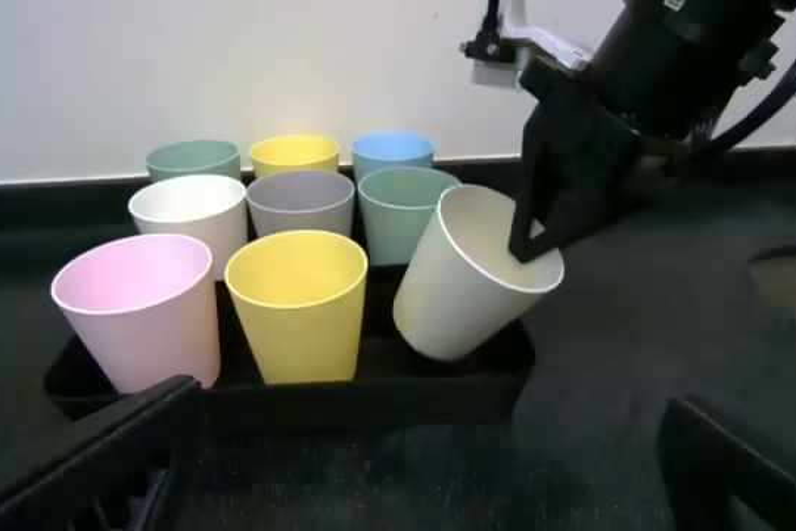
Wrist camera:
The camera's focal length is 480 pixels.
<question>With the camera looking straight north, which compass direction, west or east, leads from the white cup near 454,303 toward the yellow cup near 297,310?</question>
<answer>west</answer>
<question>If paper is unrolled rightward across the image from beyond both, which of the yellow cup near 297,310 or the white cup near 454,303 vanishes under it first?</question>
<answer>the yellow cup</answer>
